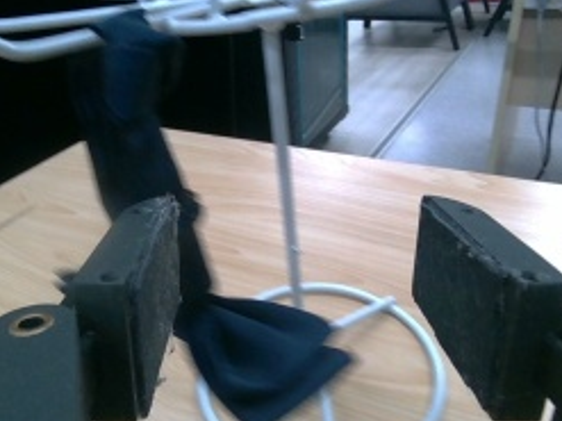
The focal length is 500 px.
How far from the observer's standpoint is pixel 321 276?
349mm

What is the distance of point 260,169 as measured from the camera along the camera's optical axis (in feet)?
1.628

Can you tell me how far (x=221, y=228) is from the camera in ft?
1.345

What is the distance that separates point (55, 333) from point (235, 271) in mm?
296

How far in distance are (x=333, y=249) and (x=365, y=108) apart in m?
2.060

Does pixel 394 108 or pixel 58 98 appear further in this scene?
pixel 394 108

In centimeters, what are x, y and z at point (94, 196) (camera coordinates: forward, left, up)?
(47.5, 18.3, 1.3)

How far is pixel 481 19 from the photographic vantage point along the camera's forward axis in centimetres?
353.8

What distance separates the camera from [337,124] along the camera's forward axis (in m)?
2.210

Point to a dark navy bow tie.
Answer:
[260,353]

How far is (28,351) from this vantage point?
0.202 feet

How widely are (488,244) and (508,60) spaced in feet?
4.734

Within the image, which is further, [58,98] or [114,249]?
[58,98]

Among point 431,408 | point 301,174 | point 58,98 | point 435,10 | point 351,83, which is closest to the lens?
point 431,408

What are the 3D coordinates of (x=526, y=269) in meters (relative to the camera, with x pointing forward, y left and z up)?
(0.076, -0.037, -0.009)

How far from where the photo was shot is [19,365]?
0.194ft

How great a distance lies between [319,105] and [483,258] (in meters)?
1.819

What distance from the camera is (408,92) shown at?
2481mm
